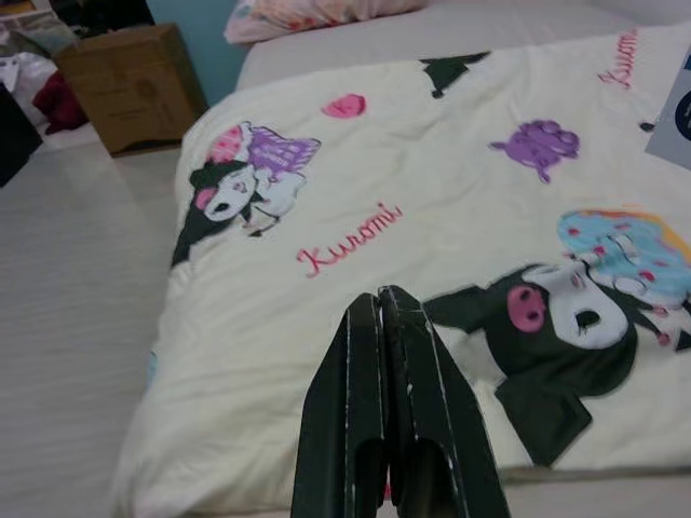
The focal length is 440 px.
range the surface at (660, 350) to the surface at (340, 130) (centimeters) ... 46.3
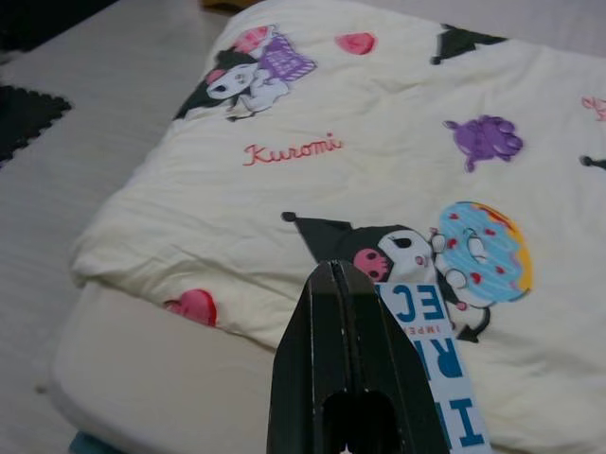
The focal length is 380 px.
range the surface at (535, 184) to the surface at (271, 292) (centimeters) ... 38.2
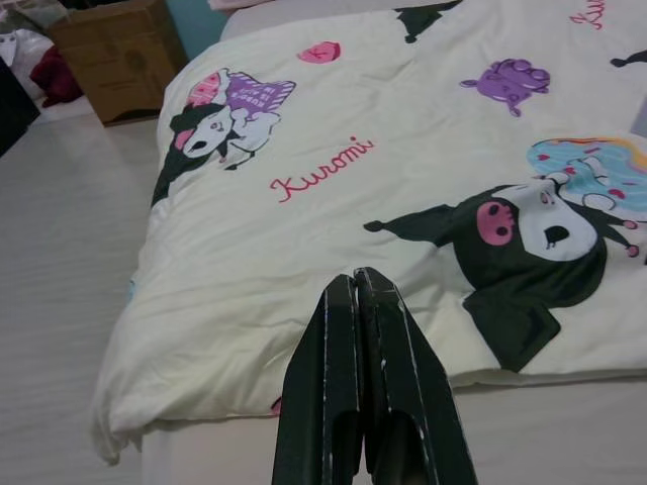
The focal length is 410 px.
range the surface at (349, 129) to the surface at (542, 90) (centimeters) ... 24.9
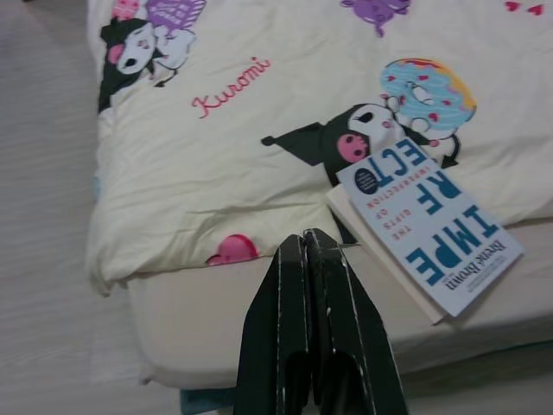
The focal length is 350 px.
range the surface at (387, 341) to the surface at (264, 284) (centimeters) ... 3.0
